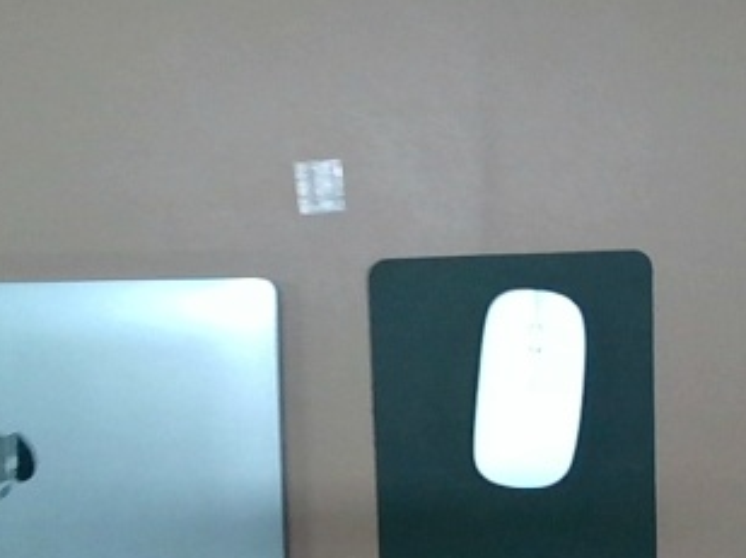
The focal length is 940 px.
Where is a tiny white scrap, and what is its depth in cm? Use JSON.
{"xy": [319, 177], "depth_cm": 52.7}
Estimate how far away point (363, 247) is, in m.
0.532
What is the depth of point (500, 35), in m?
0.523
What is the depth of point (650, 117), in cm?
52.8
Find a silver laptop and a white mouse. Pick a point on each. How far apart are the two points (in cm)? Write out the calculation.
Silver laptop: at (30, 465), depth ≈ 52.9 cm
White mouse: at (534, 327), depth ≈ 53.6 cm
Difference across the image ≈ 29.7 cm
Depth difference = 53.6 − 52.9 = 0.7 cm
Distance = √(difference across the image² + depth difference²) = √(29.7² + 0.7²) = 29.7 cm
